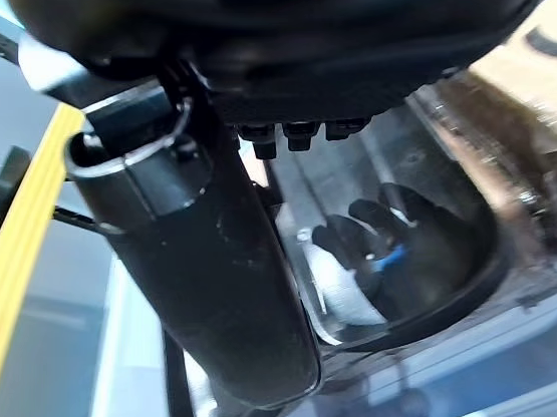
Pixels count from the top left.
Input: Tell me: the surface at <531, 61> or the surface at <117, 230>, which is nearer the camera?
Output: surface at <117, 230>
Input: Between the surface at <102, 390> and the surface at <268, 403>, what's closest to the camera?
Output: surface at <268, 403>
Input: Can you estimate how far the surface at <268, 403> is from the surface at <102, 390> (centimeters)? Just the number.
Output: 25.6
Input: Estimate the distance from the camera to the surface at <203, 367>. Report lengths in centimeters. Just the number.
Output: 8.1
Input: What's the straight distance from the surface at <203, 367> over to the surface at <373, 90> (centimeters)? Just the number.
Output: 8.1
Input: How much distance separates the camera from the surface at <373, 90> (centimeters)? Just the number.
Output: 6.3
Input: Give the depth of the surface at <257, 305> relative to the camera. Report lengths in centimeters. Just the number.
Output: 7.3
